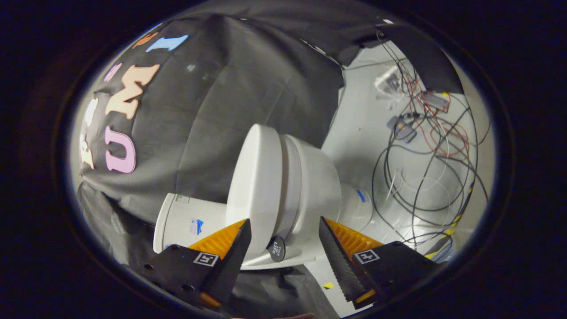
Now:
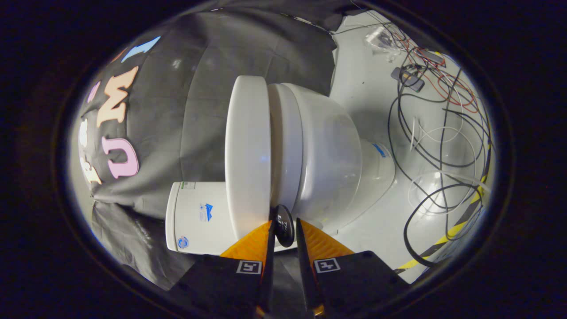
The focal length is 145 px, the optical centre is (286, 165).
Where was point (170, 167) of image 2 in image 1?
[166, 177]
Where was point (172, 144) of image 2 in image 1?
[172, 155]
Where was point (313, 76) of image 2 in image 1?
[315, 116]
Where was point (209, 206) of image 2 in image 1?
[200, 222]
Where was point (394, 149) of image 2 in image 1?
[375, 195]
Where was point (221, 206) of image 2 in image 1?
[212, 224]
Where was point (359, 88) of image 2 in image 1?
[355, 135]
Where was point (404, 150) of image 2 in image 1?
[383, 196]
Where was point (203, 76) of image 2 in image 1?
[217, 97]
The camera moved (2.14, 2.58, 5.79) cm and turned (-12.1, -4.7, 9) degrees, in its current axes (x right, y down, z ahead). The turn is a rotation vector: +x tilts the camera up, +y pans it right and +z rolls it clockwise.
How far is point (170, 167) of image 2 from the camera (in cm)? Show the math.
Match in image 1: (166, 177)
Lens distortion: too large to triangulate
Depth by eye ≈ 58.1 cm
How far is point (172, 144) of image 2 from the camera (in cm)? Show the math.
Match in image 1: (172, 155)
Lens distortion: too large to triangulate
Depth by eye ≈ 54.2 cm
